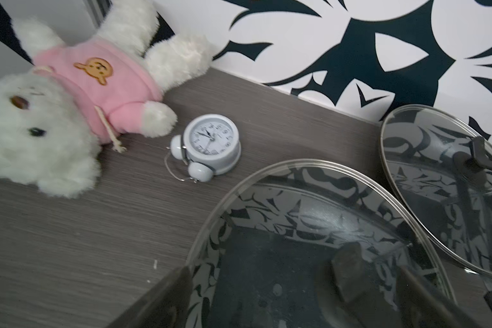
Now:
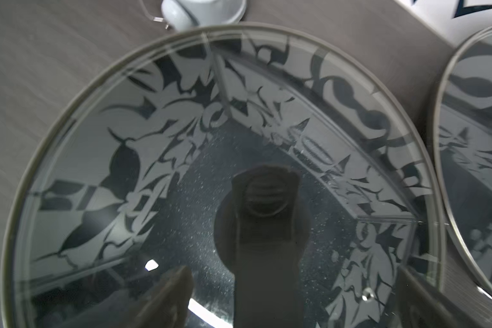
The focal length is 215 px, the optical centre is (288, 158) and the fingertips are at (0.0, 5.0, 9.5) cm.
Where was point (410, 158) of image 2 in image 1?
[378, 200]
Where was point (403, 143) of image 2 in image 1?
[370, 191]
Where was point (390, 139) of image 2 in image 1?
[360, 192]
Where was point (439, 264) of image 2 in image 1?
[441, 270]
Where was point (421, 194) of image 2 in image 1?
[398, 224]
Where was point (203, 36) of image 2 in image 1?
[244, 186]
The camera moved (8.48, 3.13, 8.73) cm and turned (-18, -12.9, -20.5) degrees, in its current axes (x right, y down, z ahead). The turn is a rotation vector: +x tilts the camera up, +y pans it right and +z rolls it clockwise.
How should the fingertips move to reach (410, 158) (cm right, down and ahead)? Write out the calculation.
Match in image 1: (378, 200)
Lens distortion: small, but non-square pixels can throw off triangulation
Depth by eye: about 19.3 cm
Right of the camera = (x - centre x) * depth / focal length = (410 - 288) * 19.3 / 215 = 11.0 cm
Down from the camera = (y - centre y) * depth / focal length = (158 - 158) * 19.3 / 215 = 0.0 cm
Offset = (right, down, depth) - fingertips = (11.0, 0.0, 19.3) - (0.0, 5.0, 9.5) = (11.0, -5.0, 9.8) cm
Is that point where the fingertips would close? no
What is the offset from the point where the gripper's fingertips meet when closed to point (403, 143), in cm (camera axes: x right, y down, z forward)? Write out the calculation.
Match in image 1: (370, 191)
Lens distortion: small, but non-square pixels can throw off triangulation
Depth by eye: about 19.4 cm
Right of the camera = (x - centre x) * depth / focal length = (403 - 288) * 19.4 / 215 = 10.4 cm
Down from the camera = (y - centre y) * depth / focal length = (143 - 158) * 19.4 / 215 = -1.4 cm
Offset = (right, down, depth) - fingertips = (10.4, -1.4, 19.4) - (0.0, 5.0, 9.5) = (10.4, -6.4, 9.9) cm
Is that point where the fingertips would close? no
